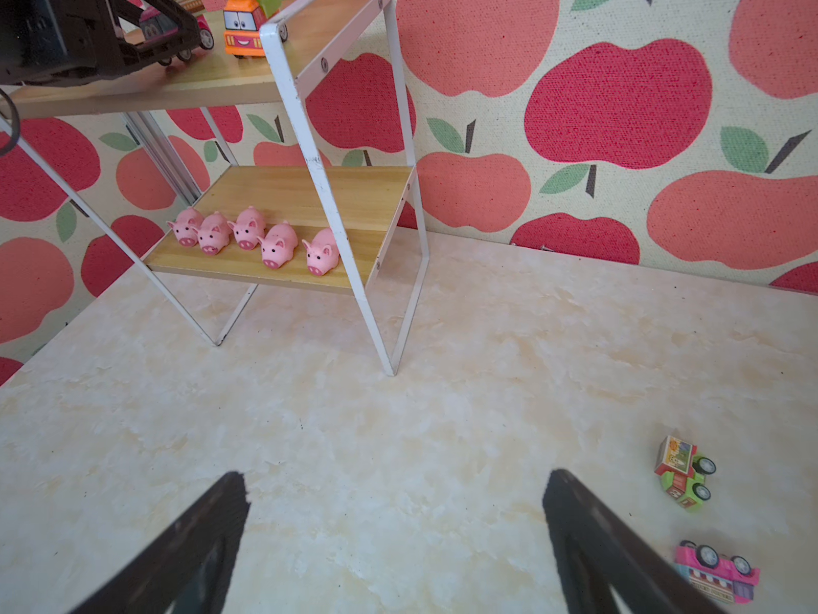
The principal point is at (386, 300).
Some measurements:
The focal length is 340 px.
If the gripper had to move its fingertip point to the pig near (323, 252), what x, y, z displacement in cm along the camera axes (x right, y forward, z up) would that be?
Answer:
(-6.7, 23.4, 8.6)
